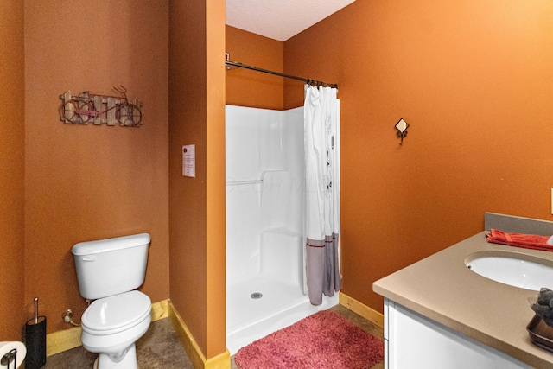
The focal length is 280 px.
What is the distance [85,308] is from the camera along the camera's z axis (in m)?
2.02

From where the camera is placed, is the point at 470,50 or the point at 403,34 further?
the point at 403,34

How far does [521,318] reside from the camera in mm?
684

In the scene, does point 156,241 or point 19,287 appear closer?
point 19,287

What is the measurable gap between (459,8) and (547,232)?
4.38 ft

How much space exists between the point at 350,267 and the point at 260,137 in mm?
1564

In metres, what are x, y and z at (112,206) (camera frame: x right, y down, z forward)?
(-1.24, 0.16, 2.09)

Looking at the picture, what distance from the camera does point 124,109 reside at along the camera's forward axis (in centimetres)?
208

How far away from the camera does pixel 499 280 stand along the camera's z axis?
1196 millimetres

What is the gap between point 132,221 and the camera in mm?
2168

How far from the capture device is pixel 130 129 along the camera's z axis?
7.00 feet

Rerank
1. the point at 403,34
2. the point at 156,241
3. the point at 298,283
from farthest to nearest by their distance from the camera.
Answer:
1. the point at 298,283
2. the point at 156,241
3. the point at 403,34

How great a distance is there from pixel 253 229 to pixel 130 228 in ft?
3.87

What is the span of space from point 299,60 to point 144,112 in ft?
5.30

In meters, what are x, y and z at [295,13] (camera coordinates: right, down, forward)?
(0.17, -1.53, 2.46)

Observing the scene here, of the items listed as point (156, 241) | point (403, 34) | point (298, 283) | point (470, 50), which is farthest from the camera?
point (298, 283)

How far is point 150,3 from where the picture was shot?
7.17 feet

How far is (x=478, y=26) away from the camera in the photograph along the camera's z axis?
1558 millimetres

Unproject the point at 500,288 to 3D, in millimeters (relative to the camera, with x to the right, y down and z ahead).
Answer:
(682, 315, 837)

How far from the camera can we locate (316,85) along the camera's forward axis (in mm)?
2266

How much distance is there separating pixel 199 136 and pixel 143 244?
0.96 meters

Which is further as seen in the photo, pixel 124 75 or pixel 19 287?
pixel 124 75

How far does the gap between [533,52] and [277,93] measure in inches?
85.3
